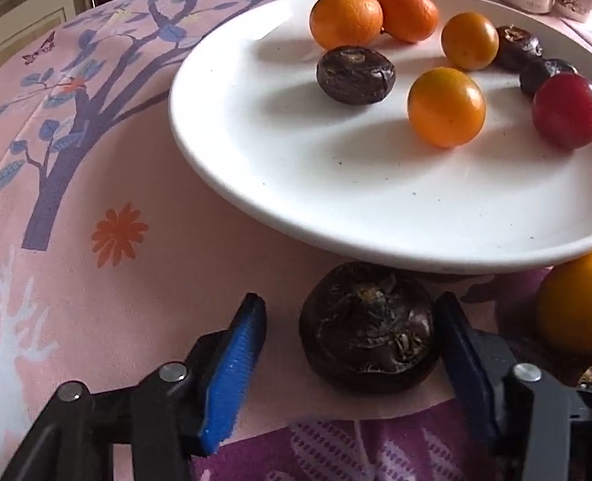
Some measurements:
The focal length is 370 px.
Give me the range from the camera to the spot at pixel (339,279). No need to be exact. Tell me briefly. 4 inches, roughly.
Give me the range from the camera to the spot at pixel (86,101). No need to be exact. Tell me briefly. 9 inches, roughly.
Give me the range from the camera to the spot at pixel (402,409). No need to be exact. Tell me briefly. 4 inches, roughly.
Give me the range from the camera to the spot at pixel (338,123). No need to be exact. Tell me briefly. 7 inches, roughly.
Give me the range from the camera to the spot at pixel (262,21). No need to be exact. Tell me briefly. 8 inches, roughly.
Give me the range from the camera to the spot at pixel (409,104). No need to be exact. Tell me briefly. 6 inches, roughly.
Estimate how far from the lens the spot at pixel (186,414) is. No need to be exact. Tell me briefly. Roughly 3 inches from the viewpoint.
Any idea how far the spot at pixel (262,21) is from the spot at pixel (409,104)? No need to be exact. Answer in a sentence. It's about 5 inches.
